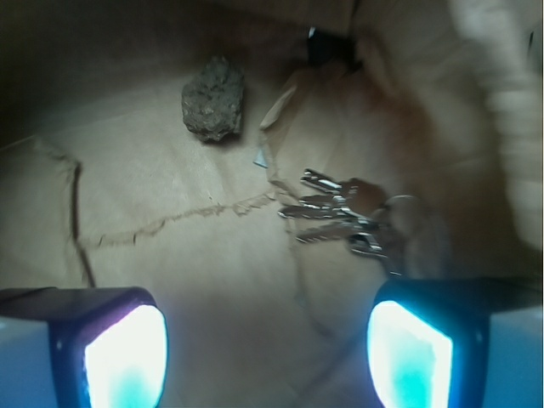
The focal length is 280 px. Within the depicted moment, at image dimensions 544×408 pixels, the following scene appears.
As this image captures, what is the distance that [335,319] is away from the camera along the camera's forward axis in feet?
0.493

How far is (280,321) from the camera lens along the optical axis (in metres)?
0.146

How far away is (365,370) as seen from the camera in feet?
0.487

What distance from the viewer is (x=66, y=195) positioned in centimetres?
13.4

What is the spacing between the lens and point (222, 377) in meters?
0.137

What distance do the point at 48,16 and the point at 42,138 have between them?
0.059 meters

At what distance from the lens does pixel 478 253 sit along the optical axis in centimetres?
12.0

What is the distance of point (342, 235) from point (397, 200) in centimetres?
3.8

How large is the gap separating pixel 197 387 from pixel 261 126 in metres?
0.134

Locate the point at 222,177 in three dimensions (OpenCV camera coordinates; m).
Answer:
(-0.020, -0.017, 0.151)

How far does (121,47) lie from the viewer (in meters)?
0.132

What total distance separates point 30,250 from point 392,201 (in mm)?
189

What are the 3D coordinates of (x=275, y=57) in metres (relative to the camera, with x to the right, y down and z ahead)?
(0.010, -0.086, 0.157)

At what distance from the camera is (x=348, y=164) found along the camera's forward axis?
159mm

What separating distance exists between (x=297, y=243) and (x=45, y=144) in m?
0.140

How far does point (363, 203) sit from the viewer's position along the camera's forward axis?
6.13 inches

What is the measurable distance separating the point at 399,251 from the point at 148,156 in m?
0.145

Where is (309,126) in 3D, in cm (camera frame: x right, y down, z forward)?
(2.9, -4.7, 15.9)
